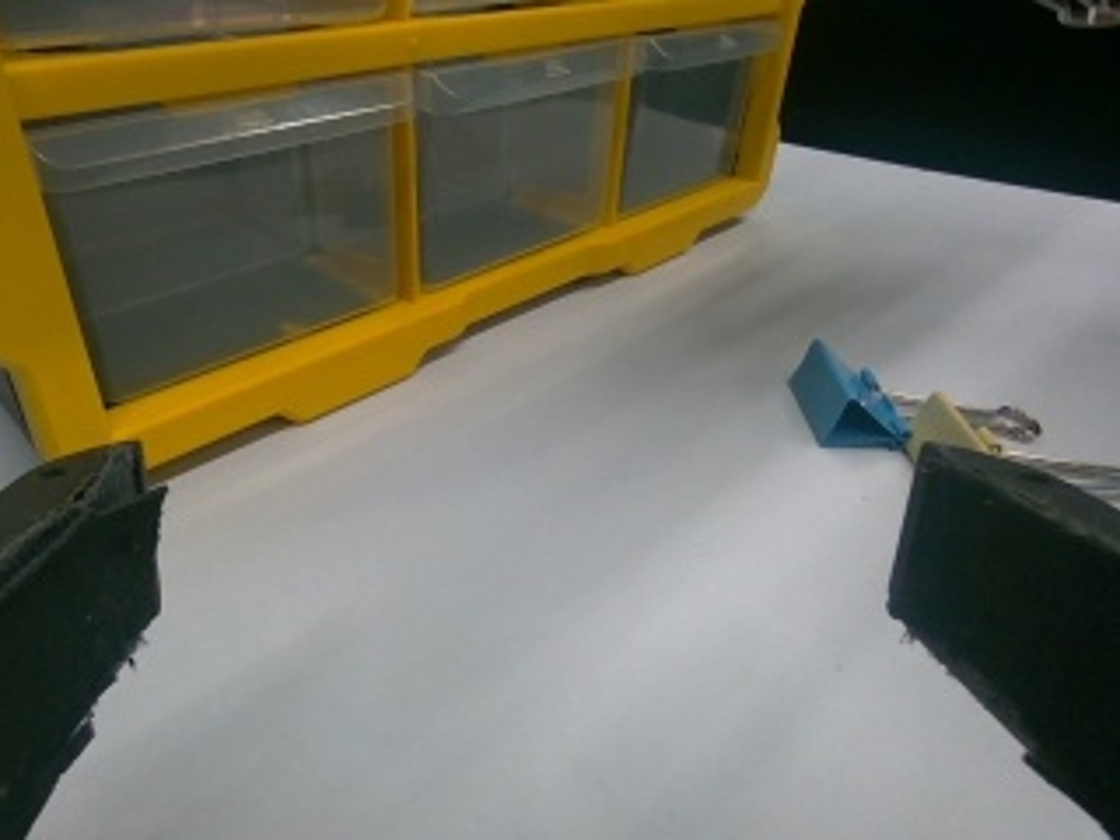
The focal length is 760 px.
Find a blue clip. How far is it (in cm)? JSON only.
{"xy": [855, 418], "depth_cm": 25.6}
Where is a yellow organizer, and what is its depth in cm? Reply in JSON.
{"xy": [302, 148], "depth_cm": 23.2}
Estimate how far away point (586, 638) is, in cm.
18.9
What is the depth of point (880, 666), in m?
0.181
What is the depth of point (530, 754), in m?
0.164
